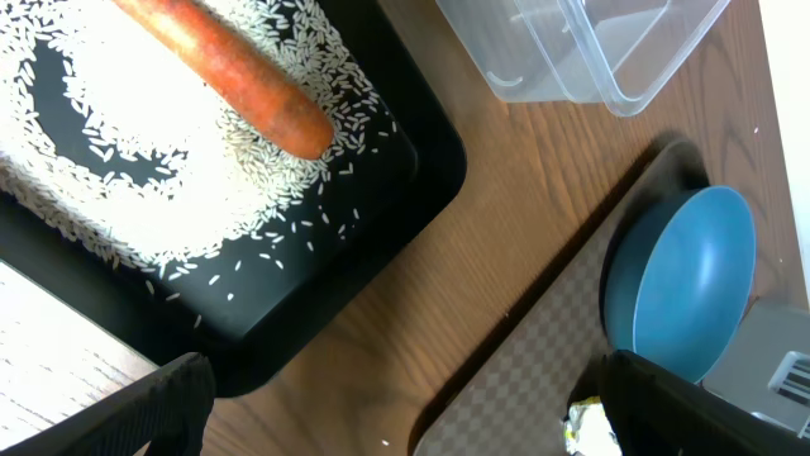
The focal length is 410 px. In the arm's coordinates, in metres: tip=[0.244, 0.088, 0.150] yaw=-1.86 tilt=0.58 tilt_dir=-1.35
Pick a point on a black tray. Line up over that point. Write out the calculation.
Black tray: at (255, 331)
Going straight down, the gripper lands at: (267, 241)
Gap right in the picture ≈ -0.010 m
Gap up in the picture ≈ -0.051 m
Picture right, in the arm's axes = (cos(yaw), sin(yaw)) = (cos(-1.86), sin(-1.86)) = (-0.285, -0.958)
Picture up, in the arm's axes = (-sin(yaw), cos(yaw)) = (0.958, -0.285)
Move = gap right · picture right + gap up · picture up = -0.010 · (-0.285, -0.958) + (-0.051) · (0.958, -0.285) = (-0.046, 0.024) m
New position = tip + move = (0.244, 0.088) + (-0.046, 0.024) = (0.198, 0.112) m
Distance to move = √((-0.046)² + 0.024²) = 0.052 m
Lined up before moving (within 0.02 m)? 0.052 ≥ 0.02, so no
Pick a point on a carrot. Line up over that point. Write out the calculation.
Carrot: at (220, 56)
Going straight down, the gripper lands at: (267, 241)
Gap right in the picture ≈ -0.021 m
Gap up in the picture ≈ 0.091 m
Picture right, in the arm's axes = (cos(yaw), sin(yaw)) = (cos(-1.86), sin(-1.86)) = (-0.285, -0.958)
Picture up, in the arm's axes = (-sin(yaw), cos(yaw)) = (0.958, -0.285)
Move = gap right · picture right + gap up · picture up = -0.021 · (-0.285, -0.958) + 0.091 · (0.958, -0.285) = (0.093, -0.006) m
New position = tip + move = (0.244, 0.088) + (0.093, -0.006) = (0.337, 0.082) m
Distance to move = √(0.093² + (-0.006)²) = 0.093 m
Lined up before moving (within 0.02 m)? 0.093 ≥ 0.02, so no
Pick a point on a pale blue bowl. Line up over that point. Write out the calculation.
Pale blue bowl: at (681, 267)
Going straight down, the gripper lands at: (267, 241)
Gap right in the picture ≈ 0.415 m
Gap up in the picture ≈ -0.065 m
Picture right, in the arm's axes = (cos(yaw), sin(yaw)) = (cos(-1.86), sin(-1.86)) = (-0.285, -0.958)
Picture up, in the arm's axes = (-sin(yaw), cos(yaw)) = (0.958, -0.285)
Move = gap right · picture right + gap up · picture up = 0.415 · (-0.285, -0.958) + (-0.065) · (0.958, -0.285) = (-0.181, -0.379) m
New position = tip + move = (0.244, 0.088) + (-0.181, -0.379) = (0.063, -0.291) m
Distance to move = √((-0.181)² + (-0.379)²) = 0.420 m
Lined up before moving (within 0.02 m)? 0.420 ≥ 0.02, so no
